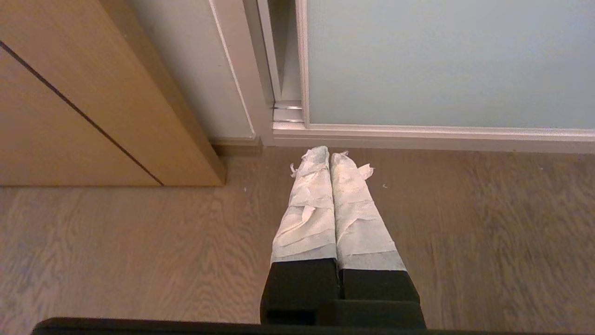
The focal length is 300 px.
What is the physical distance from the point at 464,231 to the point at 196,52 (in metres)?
0.69

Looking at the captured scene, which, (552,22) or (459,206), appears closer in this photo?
(552,22)

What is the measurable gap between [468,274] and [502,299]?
0.258 ft

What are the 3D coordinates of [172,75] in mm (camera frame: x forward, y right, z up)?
(553, -232, 179)

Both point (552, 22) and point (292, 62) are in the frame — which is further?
point (292, 62)

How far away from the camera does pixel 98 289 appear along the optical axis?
0.68 m

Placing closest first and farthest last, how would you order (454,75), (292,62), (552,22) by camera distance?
(552,22), (454,75), (292,62)

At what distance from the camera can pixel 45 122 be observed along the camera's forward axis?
506 mm

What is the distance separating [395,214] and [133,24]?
2.069 feet

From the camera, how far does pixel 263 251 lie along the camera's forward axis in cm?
69.7

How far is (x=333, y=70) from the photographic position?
22.97 inches

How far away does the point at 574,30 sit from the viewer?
1.593 feet

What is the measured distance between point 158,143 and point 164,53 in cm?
16.0

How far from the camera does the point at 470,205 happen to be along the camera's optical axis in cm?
72.6

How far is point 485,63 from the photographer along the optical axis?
55.4 cm

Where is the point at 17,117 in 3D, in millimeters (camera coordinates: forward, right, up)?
(496, -467, 91)

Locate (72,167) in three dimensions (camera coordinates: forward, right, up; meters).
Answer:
(0.666, -0.505, 0.012)

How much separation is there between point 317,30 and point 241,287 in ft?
1.78

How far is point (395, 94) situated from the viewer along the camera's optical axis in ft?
2.10

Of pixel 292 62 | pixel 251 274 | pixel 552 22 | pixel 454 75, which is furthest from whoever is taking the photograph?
pixel 292 62

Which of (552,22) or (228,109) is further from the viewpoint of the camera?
(228,109)

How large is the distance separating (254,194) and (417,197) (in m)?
0.40

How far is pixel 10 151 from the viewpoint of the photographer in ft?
1.98
